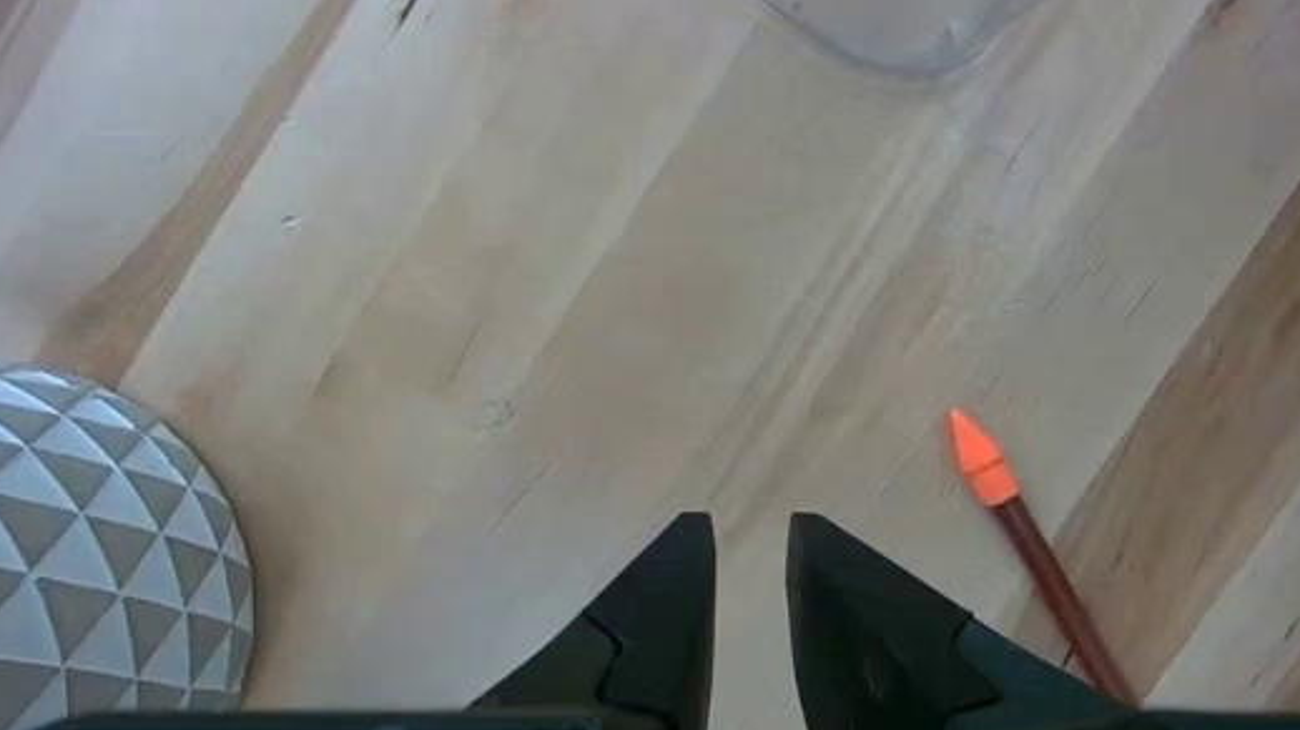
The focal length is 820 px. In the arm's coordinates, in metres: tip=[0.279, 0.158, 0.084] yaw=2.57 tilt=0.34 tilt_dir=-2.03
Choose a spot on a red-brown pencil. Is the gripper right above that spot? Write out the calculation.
Red-brown pencil: at (980, 457)
Where the gripper would land: (745, 483)
Error right in the picture ≈ 0.056 m
Error up in the picture ≈ 0.007 m
Picture right, in the arm's axes = (cos(yaw), sin(yaw)) = (cos(2.57), sin(2.57)) = (-0.841, 0.541)
Picture up, in the arm's axes = (-sin(yaw), cos(yaw)) = (-0.541, -0.841)
Move = error right × picture right + error up × picture up = 0.056 × (-0.841, 0.541) + 0.007 × (-0.541, -0.841) = (-0.051, 0.024) m
New position = tip + move = (0.279, 0.158) + (-0.051, 0.024) = (0.228, 0.182) m
Length of the move = √((-0.051)² + 0.024²) = 0.056 m
Lined up (within 0.02 m)? 0.056 ≥ 0.02, so no
